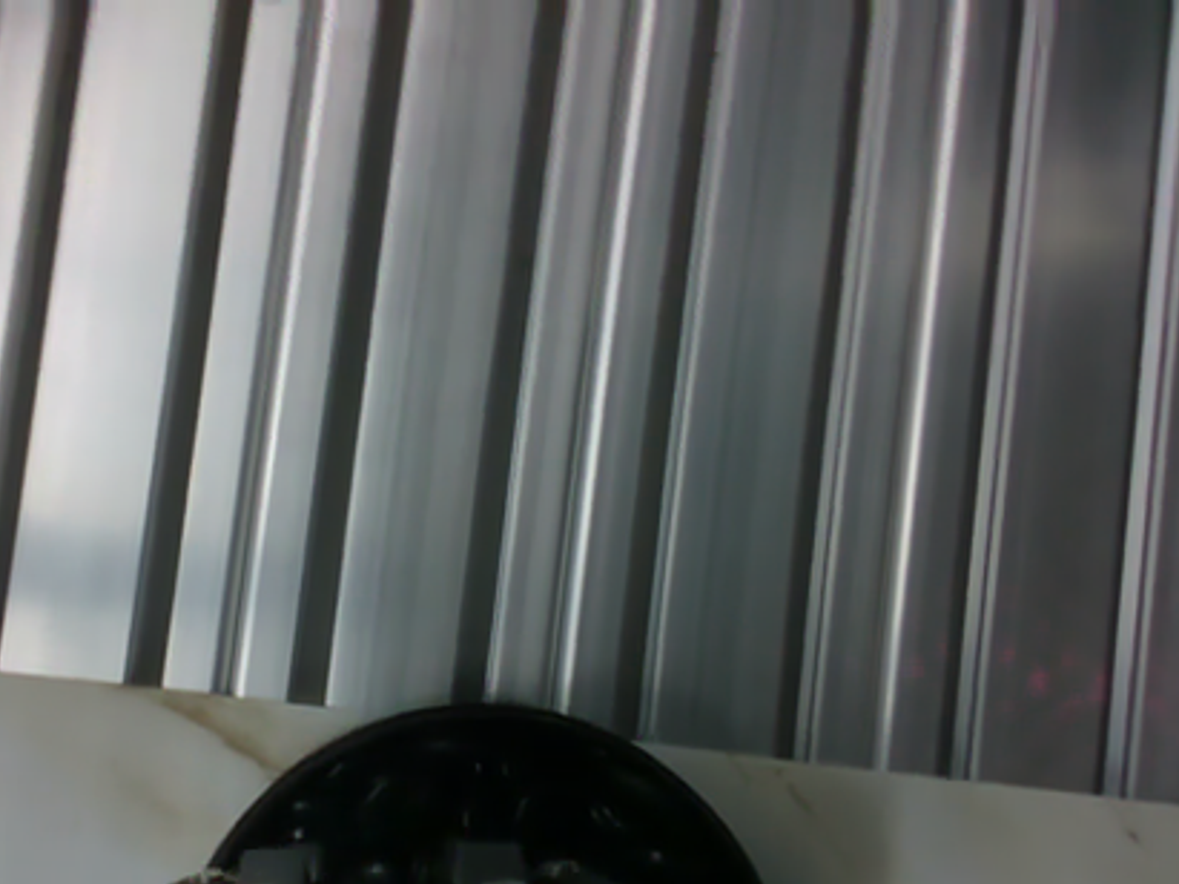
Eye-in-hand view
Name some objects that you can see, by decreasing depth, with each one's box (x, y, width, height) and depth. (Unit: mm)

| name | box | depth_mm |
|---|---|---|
| grey metal bar | [792, 0, 132, 761] | 332 |
| grey metal bar | [482, 0, 149, 706] | 329 |
| grey metal bar | [640, 0, 229, 752] | 324 |
| grey metal bar | [227, 0, 157, 700] | 324 |
| grey metal bar | [123, 0, 129, 686] | 317 |
| grey metal bar | [287, 0, 126, 703] | 317 |

